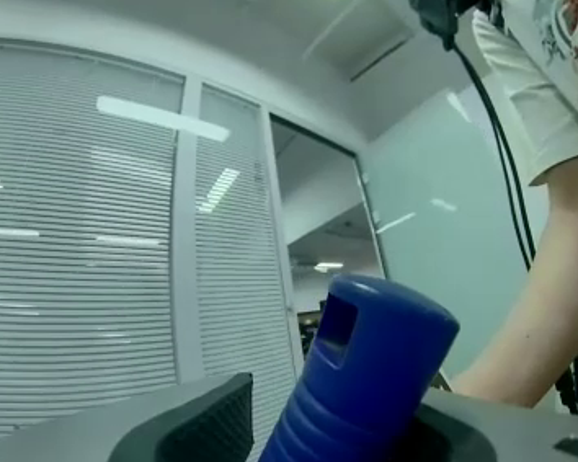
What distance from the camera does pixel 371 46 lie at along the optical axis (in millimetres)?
2638

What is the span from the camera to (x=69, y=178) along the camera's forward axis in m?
0.783

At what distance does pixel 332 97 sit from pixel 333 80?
0.420 metres

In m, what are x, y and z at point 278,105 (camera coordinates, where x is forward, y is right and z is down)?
(1.734, -0.080, -0.930)

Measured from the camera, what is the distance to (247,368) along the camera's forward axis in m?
0.932

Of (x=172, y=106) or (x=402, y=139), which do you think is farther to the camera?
(x=402, y=139)

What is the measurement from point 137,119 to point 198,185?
1.470 ft

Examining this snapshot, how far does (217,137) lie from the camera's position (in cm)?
129.3

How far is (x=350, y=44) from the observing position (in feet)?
8.541

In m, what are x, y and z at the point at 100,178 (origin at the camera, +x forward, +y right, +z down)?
(0.860, -0.759, -0.224)

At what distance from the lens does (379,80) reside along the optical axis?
8.573ft

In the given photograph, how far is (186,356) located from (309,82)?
2.415m

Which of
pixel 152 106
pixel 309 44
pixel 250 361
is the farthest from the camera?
pixel 309 44

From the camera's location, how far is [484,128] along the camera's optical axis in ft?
4.735

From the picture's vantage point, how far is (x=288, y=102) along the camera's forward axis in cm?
182.5

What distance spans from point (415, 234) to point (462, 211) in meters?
0.390

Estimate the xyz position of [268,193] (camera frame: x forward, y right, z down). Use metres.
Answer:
(1.365, -0.113, -0.210)

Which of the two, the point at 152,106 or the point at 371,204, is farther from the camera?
the point at 371,204

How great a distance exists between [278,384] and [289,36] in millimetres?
3199

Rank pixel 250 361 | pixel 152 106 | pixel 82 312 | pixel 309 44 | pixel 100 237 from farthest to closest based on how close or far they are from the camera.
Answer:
pixel 309 44, pixel 152 106, pixel 250 361, pixel 100 237, pixel 82 312

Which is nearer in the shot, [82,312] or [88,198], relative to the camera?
[82,312]

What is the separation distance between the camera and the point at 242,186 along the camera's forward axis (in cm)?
127.5

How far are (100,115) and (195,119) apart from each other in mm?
474
